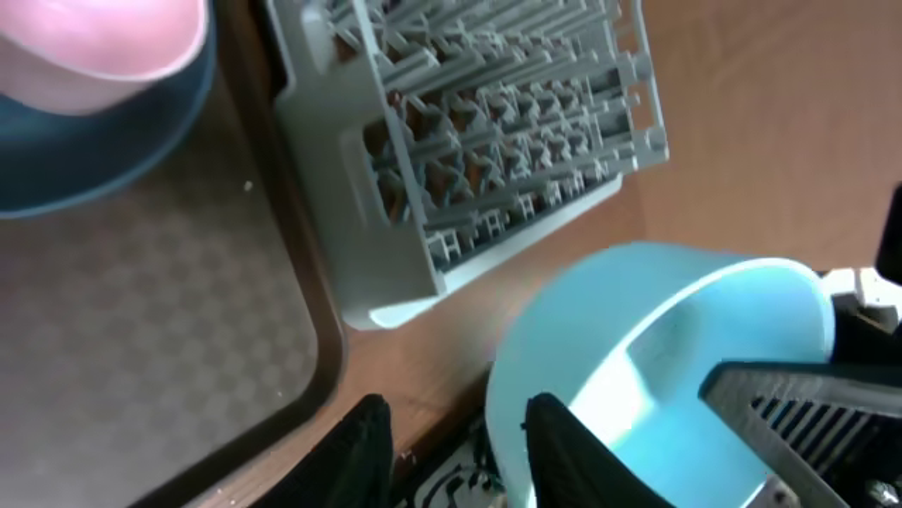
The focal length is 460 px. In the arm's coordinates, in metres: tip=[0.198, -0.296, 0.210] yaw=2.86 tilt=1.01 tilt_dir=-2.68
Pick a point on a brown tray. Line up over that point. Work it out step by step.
Brown tray: pixel (143, 325)
Spot straight below the gripper: (134, 358)
Offset right in the image ≈ 0.003 m
Offset up in the image ≈ 0.016 m
Image right, in the arm's axes = (cos(yaw), sin(yaw)) = (cos(2.86), sin(2.86)) = (-0.961, 0.278)
Image up, in the arm's axes = (-sin(yaw), cos(yaw)) = (-0.278, -0.961)
Move = offset right × image right + offset up × image up = 0.003 × (-0.961, 0.278) + 0.016 × (-0.278, -0.961) = (-0.007, -0.015) m
Goal = tip + move = (0.198, -0.296) + (-0.007, -0.015) = (0.191, -0.311) m
Length of the move = √((-0.007)² + (-0.015)²) = 0.017 m
Lined up already (within 0.02 m)? 0.017 < 0.02, so yes
